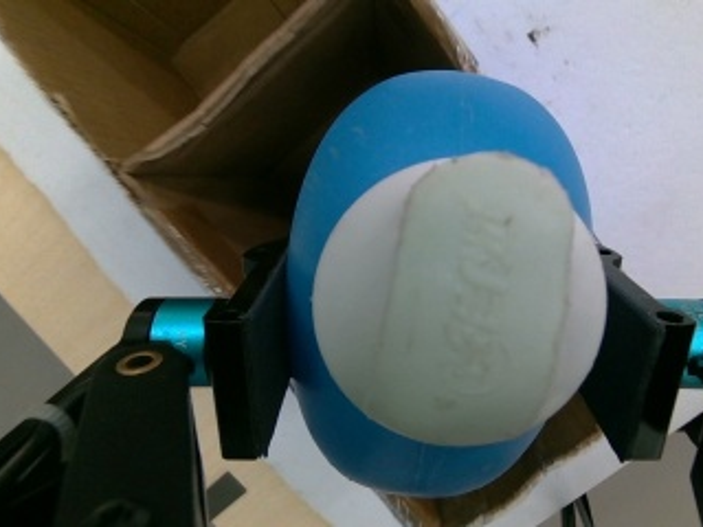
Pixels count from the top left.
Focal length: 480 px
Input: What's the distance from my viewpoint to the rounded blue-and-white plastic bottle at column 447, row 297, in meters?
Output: About 0.063 meters
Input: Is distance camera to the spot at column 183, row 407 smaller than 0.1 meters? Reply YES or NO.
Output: YES
